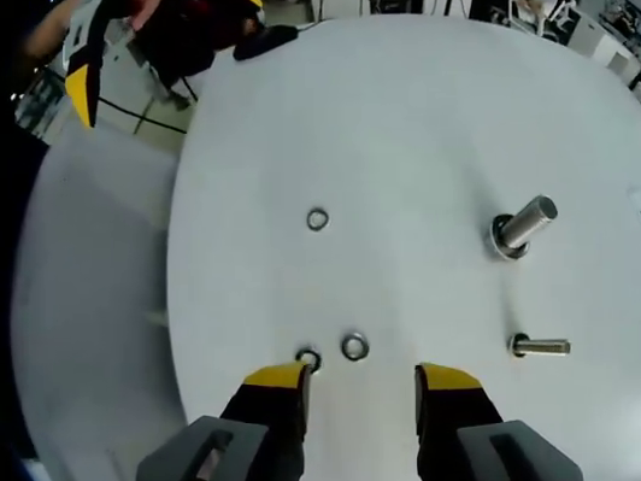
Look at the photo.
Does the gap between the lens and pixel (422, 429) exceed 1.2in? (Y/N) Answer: Y
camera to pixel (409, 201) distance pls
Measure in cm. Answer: 18.8cm
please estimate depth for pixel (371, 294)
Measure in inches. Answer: 6.7in
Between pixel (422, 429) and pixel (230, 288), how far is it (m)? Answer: 0.166m
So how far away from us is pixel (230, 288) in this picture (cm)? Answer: 19.1cm
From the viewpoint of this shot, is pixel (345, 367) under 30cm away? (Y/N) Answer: Y
